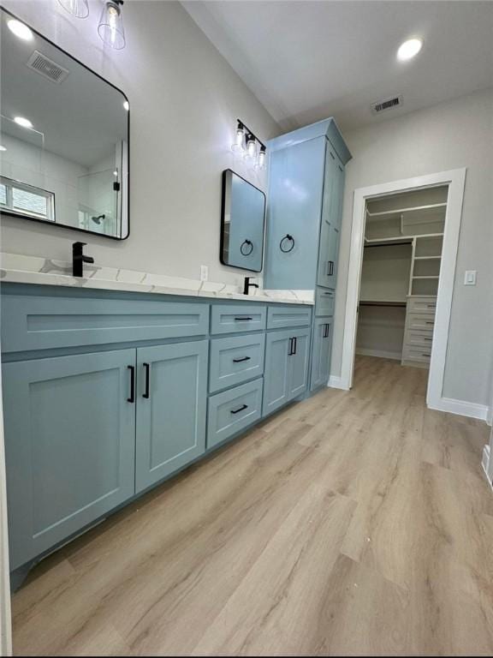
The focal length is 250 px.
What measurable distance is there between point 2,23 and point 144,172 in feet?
1.95

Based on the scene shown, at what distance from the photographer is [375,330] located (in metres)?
4.35

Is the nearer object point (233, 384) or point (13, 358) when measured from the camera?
point (13, 358)

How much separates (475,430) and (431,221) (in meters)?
3.26

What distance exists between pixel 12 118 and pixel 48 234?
15.7 inches

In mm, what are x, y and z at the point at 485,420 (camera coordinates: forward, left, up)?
(1905, -1809, -689)

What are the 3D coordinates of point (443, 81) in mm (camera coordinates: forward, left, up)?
(1855, -1453, 1818)

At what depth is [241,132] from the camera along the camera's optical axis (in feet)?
6.22

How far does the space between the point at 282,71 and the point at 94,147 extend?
5.13ft

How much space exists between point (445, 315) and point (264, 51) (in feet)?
7.66

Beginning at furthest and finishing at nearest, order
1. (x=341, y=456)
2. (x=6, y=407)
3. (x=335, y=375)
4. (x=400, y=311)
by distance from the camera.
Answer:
(x=400, y=311) → (x=335, y=375) → (x=341, y=456) → (x=6, y=407)

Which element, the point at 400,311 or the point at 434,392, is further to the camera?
the point at 400,311

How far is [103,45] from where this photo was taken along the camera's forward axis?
112cm

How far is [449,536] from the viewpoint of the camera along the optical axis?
2.93 feet

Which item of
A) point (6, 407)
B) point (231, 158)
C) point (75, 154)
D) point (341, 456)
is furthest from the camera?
point (231, 158)

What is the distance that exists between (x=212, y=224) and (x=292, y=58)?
123 cm

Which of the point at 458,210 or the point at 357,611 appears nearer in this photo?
the point at 357,611

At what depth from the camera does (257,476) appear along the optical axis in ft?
3.84

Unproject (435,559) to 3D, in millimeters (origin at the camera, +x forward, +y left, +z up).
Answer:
(807, -604, -736)

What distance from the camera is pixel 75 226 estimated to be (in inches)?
42.2

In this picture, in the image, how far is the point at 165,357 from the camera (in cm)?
96

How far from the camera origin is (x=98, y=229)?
1148mm

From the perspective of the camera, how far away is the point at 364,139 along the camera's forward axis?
7.72ft
